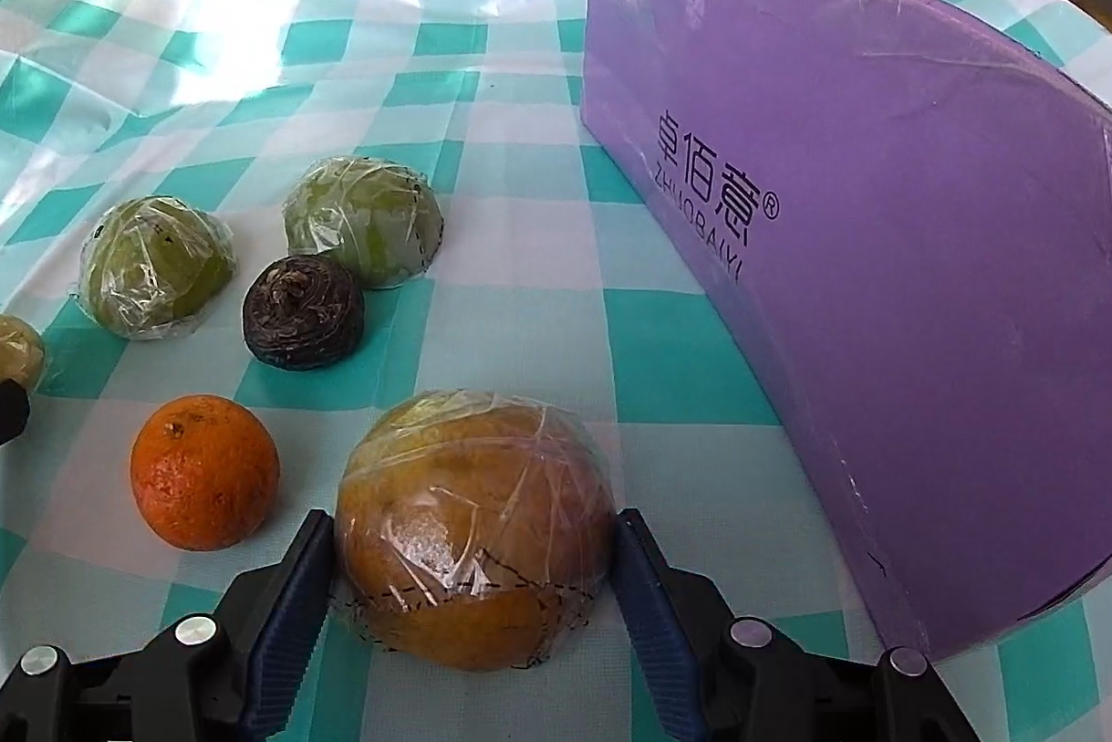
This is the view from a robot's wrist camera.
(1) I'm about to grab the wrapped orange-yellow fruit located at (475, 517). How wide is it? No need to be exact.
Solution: 5 cm
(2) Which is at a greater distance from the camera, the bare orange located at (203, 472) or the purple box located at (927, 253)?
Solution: The bare orange
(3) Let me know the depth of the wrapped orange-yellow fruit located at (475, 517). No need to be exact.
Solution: 10 cm
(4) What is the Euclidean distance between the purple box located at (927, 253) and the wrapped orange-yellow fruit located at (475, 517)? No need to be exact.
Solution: 10 cm
